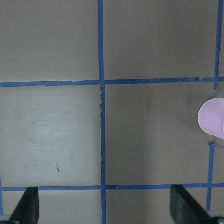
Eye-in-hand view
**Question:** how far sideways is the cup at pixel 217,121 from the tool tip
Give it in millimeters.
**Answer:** right 224 millimeters

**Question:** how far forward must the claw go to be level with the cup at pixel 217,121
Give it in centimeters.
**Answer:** around 23.6 centimeters

